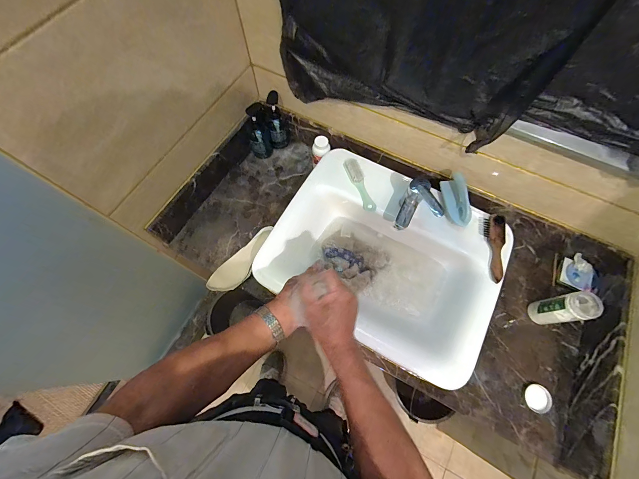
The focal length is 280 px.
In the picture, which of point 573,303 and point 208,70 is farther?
point 208,70

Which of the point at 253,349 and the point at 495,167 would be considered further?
the point at 495,167

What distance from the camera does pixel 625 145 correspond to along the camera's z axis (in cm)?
48.5

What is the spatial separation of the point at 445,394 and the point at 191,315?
1034mm

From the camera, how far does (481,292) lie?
0.66 metres

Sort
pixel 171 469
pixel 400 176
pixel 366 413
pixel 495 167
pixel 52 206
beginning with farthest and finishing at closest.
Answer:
pixel 400 176
pixel 495 167
pixel 52 206
pixel 366 413
pixel 171 469

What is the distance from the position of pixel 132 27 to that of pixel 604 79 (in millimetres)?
797

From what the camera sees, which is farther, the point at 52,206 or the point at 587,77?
the point at 52,206

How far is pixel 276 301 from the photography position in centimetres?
48.7

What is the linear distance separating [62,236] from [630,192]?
1186 mm

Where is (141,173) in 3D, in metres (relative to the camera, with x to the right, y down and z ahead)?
(-0.401, -0.148, 0.637)

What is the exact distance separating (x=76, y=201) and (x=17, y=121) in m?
0.18

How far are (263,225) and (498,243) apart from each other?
1.988ft

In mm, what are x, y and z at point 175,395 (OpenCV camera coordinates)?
(-185, 201, 364)

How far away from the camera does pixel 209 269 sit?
2.562 feet

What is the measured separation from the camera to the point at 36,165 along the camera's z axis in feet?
1.58

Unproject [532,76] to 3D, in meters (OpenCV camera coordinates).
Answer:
(0.345, -0.264, 0.457)

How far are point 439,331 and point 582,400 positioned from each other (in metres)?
0.33

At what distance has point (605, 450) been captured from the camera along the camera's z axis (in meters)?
0.54

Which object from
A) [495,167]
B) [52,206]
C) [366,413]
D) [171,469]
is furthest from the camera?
[495,167]

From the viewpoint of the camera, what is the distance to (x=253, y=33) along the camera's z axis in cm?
72.1

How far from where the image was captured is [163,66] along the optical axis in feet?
1.96

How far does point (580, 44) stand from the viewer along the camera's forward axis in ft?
1.34
